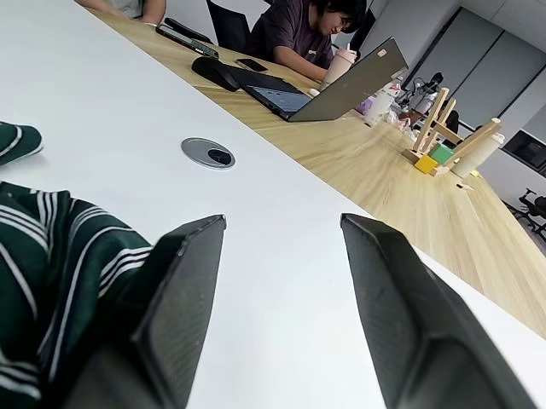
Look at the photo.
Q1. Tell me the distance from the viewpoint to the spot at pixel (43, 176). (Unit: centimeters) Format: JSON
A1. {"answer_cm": 16.6}

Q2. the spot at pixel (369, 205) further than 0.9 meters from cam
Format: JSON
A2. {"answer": false}

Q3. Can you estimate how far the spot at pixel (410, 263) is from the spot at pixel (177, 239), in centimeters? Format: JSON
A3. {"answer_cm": 6.0}

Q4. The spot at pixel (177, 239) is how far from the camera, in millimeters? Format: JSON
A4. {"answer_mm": 70}

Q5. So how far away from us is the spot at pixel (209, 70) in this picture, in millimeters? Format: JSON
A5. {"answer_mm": 513}

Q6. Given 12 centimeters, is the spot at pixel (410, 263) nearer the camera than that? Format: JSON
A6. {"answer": true}

